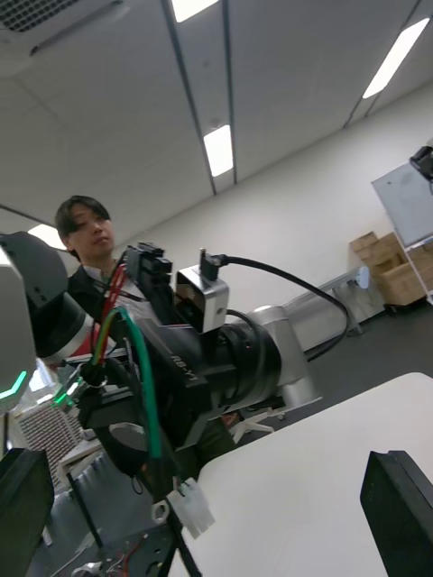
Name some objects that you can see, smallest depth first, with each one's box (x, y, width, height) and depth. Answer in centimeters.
folded white table: [184, 373, 249, 204]; 73.8 cm
ceiling air conditioner: [0, 0, 129, 77]; 160.2 cm
ceiling light: [171, 0, 47, 23]; 210.2 cm
ceiling light: [363, 18, 66, 81]; 380.5 cm
ceiling light: [204, 124, 30, 53]; 402.5 cm
whiteboard: [372, 163, 61, 84]; 427.1 cm
cardboard box: [376, 263, 49, 43]; 463.0 cm
cardboard box: [350, 232, 28, 21]; 501.7 cm

